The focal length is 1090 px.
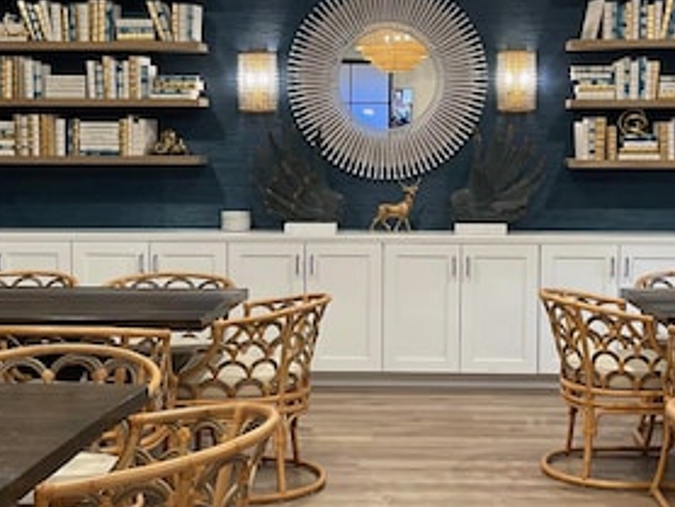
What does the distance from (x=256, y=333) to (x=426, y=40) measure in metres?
3.10

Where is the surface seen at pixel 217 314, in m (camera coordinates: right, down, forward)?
(-0.45, 0.23, 4.16)

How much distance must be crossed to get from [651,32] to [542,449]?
269cm

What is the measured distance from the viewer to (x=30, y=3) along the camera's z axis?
21.4ft

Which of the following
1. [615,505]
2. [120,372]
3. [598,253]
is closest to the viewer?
[120,372]

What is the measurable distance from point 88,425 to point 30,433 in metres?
0.12

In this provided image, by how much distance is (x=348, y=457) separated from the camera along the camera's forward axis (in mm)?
4951

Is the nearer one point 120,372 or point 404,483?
point 120,372

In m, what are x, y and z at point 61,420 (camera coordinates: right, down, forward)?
(-0.60, 0.36, 2.42)

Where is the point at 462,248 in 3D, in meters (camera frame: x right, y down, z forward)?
(0.72, -0.03, 6.21)

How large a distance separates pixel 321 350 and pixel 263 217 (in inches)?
40.2

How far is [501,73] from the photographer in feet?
21.5

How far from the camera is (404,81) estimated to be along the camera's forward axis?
22.0ft

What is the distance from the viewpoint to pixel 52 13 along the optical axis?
21.1 feet

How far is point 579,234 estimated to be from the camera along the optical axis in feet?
20.7

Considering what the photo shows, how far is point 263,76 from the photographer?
6.64 m

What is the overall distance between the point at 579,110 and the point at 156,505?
4.11 metres

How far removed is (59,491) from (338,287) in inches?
171

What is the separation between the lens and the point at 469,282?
20.4ft

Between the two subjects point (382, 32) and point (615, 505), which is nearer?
point (615, 505)

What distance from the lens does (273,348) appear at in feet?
14.0

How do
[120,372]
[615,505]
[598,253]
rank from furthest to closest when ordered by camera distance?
1. [598,253]
2. [615,505]
3. [120,372]

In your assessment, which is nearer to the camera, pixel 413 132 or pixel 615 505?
pixel 615 505
